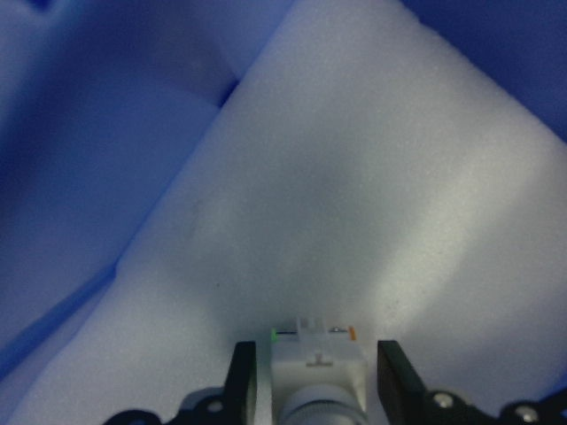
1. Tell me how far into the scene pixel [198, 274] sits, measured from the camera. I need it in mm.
180 millimetres
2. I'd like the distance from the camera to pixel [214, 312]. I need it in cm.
18.3 centimetres
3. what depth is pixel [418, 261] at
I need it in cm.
18.2 centimetres
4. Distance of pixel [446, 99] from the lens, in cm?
17.2 centimetres
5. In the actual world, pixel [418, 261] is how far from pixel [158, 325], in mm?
119 millimetres
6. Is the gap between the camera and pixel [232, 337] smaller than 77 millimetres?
no
